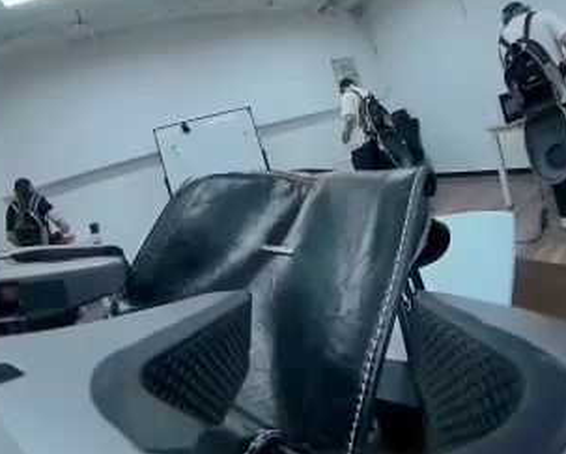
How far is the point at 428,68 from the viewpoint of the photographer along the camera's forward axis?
3171mm

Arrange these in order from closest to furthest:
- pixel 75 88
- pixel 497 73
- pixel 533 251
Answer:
pixel 533 251 < pixel 497 73 < pixel 75 88

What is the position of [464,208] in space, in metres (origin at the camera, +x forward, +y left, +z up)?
(2.494, -1.804, 0.115)

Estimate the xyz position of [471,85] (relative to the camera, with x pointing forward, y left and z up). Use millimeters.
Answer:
(2697, -2338, 1682)

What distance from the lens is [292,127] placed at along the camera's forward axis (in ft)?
12.488

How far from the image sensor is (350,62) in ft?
12.825

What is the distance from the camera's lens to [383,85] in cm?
408.6

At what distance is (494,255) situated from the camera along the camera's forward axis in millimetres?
321

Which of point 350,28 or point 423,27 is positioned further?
point 350,28

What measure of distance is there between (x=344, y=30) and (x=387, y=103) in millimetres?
1453

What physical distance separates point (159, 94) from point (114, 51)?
2.772ft

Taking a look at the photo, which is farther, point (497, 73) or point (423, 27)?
point (423, 27)

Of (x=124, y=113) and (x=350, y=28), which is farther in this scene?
(x=350, y=28)

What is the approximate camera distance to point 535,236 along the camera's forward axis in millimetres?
1552

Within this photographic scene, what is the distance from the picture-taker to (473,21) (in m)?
2.263

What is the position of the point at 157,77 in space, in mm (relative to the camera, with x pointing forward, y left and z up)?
(3166, 1657, 1791)

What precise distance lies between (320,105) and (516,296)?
13.202 ft

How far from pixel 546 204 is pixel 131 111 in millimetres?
4528

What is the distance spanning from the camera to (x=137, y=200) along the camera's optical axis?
10.958ft

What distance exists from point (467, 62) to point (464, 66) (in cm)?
7.5

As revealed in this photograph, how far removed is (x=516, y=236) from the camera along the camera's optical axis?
1670 millimetres

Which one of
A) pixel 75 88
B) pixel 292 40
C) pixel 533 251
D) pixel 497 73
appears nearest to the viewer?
pixel 533 251

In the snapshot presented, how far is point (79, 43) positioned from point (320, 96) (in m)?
3.409
